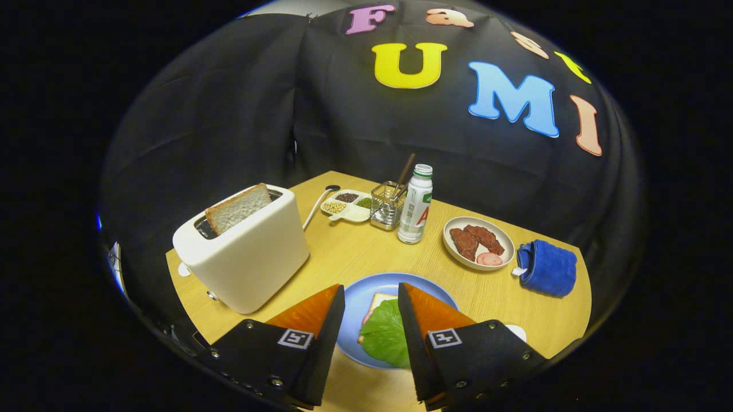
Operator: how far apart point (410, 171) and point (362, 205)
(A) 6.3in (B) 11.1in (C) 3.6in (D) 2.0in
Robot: B
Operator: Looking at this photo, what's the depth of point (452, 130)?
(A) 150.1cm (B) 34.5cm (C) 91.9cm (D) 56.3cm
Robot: D
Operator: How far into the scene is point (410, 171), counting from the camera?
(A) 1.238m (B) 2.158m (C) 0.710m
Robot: C
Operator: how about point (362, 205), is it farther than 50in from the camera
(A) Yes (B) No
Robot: B
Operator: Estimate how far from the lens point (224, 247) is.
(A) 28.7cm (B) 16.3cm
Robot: B
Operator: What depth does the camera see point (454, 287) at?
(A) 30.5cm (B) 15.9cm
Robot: A
